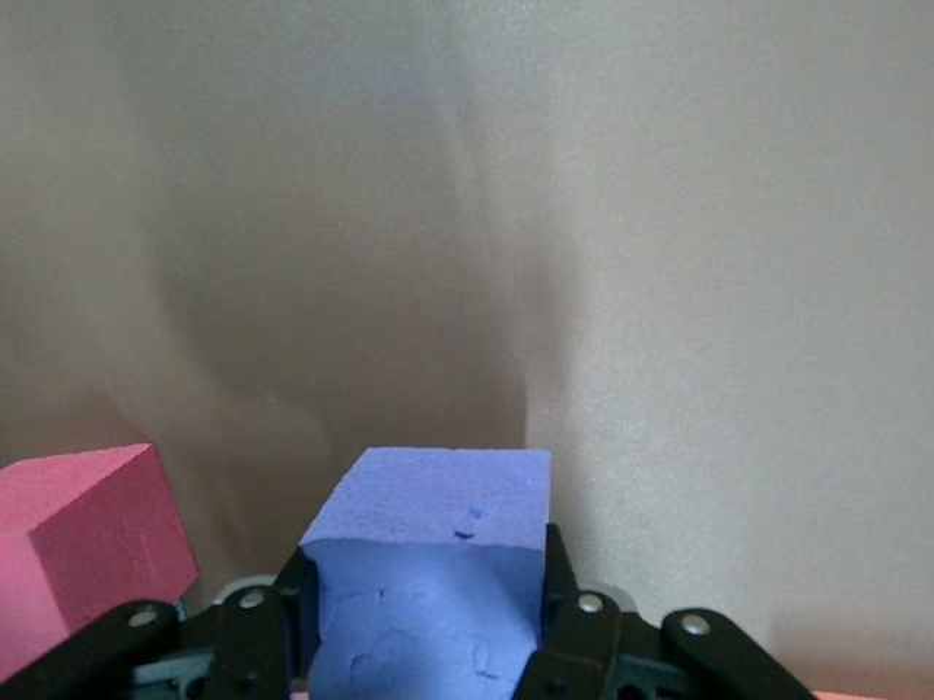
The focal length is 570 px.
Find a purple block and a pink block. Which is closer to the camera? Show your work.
Purple block: at (426, 543), depth ≈ 12.5 cm
Pink block: at (92, 535), depth ≈ 18.1 cm
Compare the depths: 12.5 < 18.1
Closer to the camera: purple block
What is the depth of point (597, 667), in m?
0.089
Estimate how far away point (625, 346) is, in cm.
19.6
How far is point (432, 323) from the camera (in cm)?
19.7
